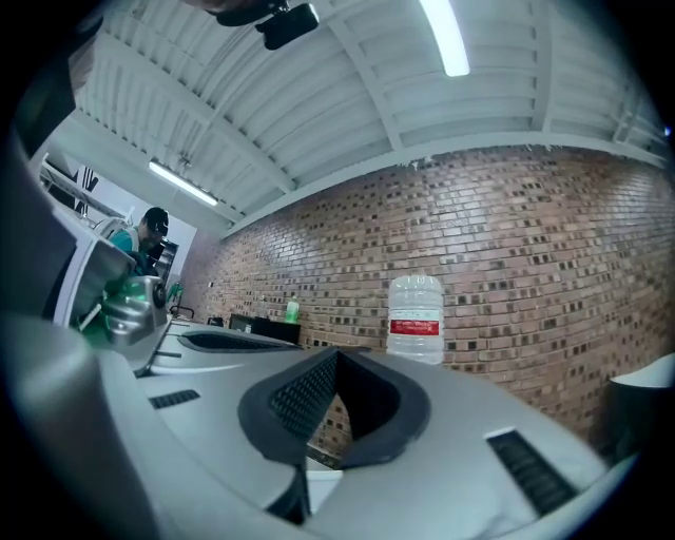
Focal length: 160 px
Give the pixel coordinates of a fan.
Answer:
fan not visible
How far would I have to move to get from pixel (200,252) to the bottle at (415,315) in a straight line? (in m)
Answer:
5.0
Estimate the real-world distance between pixel (302,158) and pixel (446,136). (in m)
Answer:
1.6
